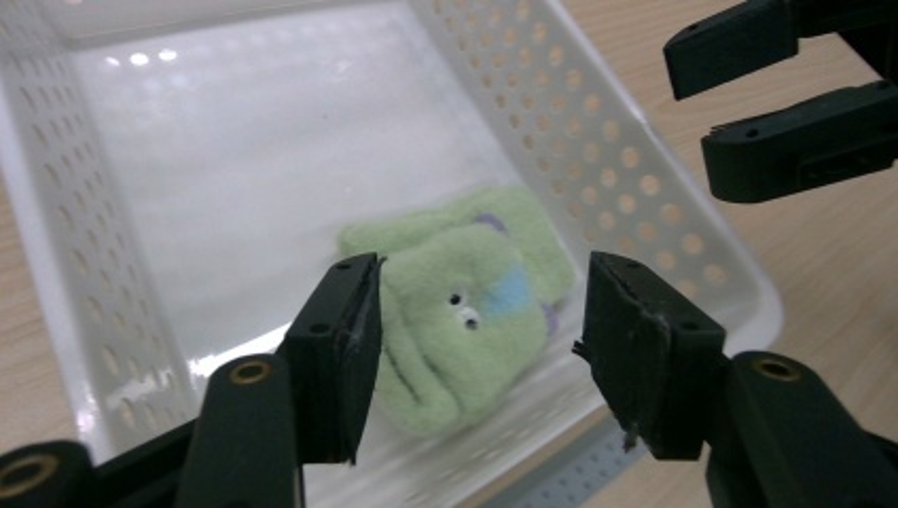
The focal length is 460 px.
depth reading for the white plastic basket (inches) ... 8
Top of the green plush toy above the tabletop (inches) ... 2
